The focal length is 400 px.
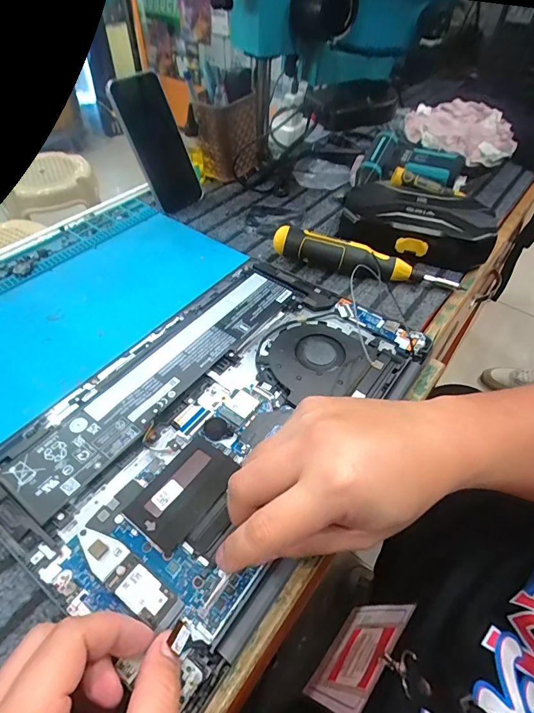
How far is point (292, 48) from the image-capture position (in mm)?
397

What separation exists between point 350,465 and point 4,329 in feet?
1.241

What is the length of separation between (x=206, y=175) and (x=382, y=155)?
0.269 meters

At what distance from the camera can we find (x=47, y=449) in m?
0.306

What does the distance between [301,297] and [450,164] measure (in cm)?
34.0

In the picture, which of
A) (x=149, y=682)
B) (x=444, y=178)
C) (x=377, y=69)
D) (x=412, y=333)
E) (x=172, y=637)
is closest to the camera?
(x=149, y=682)

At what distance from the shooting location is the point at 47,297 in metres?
0.443

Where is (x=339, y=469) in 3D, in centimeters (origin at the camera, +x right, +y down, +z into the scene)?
(3.8, 5.8, 20.8)

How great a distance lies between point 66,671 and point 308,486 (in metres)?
0.138

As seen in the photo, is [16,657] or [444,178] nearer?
[16,657]

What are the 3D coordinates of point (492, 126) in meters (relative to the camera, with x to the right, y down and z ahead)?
(0.352, -0.359, 0.629)

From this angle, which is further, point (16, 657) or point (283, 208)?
point (283, 208)

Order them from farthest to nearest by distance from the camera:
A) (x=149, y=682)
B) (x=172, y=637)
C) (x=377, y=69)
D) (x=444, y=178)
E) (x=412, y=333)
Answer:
1. (x=444, y=178)
2. (x=377, y=69)
3. (x=412, y=333)
4. (x=172, y=637)
5. (x=149, y=682)

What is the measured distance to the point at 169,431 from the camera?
32.6 cm

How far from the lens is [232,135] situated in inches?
23.43

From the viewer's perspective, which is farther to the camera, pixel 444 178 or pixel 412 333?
pixel 444 178

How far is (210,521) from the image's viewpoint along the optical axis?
10.96 inches

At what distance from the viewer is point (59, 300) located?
441 mm

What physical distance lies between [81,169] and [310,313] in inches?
51.60

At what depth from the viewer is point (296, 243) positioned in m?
0.477

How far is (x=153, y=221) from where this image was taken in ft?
1.812

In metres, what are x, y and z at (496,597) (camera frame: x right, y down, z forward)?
(0.167, 0.175, 0.293)

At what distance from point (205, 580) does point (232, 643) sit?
38mm
